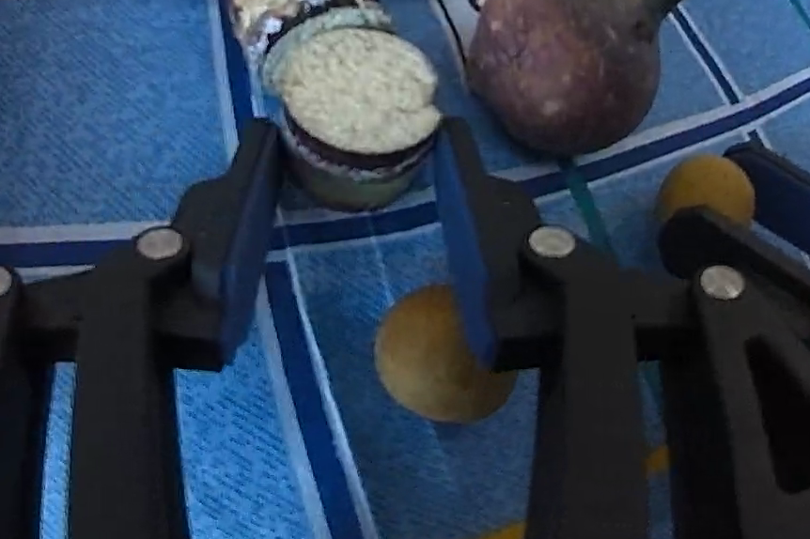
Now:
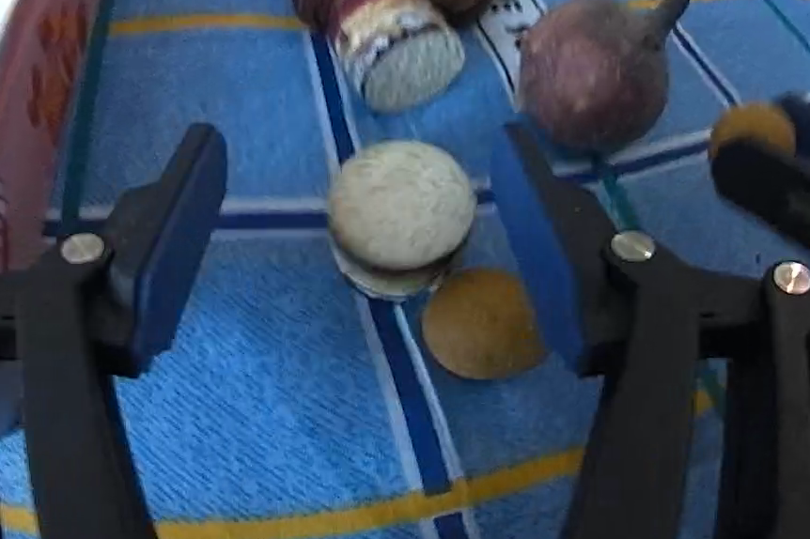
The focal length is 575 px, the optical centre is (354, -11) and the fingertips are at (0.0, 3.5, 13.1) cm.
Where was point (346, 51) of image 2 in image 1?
[238, 28]
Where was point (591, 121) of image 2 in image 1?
[563, 126]
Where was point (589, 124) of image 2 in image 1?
[561, 128]
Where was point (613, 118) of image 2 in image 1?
[591, 124]
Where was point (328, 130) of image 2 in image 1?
[231, 127]
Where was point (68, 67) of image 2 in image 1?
out of view
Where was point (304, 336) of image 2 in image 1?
[200, 401]
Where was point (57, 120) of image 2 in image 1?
out of view
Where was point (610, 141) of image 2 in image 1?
[585, 147]
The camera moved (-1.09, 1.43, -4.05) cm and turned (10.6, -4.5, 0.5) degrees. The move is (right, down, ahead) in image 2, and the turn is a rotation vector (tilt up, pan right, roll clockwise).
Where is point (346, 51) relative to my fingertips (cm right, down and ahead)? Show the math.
In image 1: (238, 28)
Lens distortion: small
Corrected for the turn = (238, 28) rotated by (-10.6, 4.5, -0.5) degrees = (283, 137)
Shift in y = 137 - 51 = 86 px
Pixels from centre = 137 - (-11) = 148 px
Depth = (focal length * move down - pixels from centre * move ahead) / shift = (575 * 1.43 - 148 * (-4.05)) / 86 = (822.25 - (-599.4)) / 86 = 1421.65 / 86 = 16.5 cm
Right of the camera = (x - centre x) * depth / focal length = (346 - 354) * 16.5 / 575 = -0.2 cm
Down from the camera = (y - centre y) * depth / focal length = (51 - (-11)) * 16.5 / 575 = 1.8 cm
Offset = (right, down, depth) - fingertips = (-0.2, 1.8, 16.5) - (0.0, 3.5, 13.1) = (-0.2, -1.7, 3.4) cm
Between the fingers? no
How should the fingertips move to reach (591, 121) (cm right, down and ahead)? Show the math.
In image 1: (563, 126)
Lens distortion: large, but it mostly cancels out here
Corrected for the turn = (563, 126) rotated by (-10.6, 4.5, -0.5) degrees = (634, 250)
Shift in y = 250 - 121 = 129 px
Pixels from centre = 250 - (-11) = 261 px
Depth = (focal length * move down - pixels from centre * move ahead) / shift = (575 * 1.43 - 261 * (-4.05)) / 129 = (822.25 - (-1057.05)) / 129 = 1879.3 / 129 = 14.6 cm
Right of the camera ≈ 6.5 cm
Down from the camera ≈ 3.6 cm
Offset = (right, down, depth) - fingertips = (6.5, 3.6, 14.6) - (0.0, 3.5, 13.1) = (6.5, 0.1, 1.5) cm
Between the fingers? no
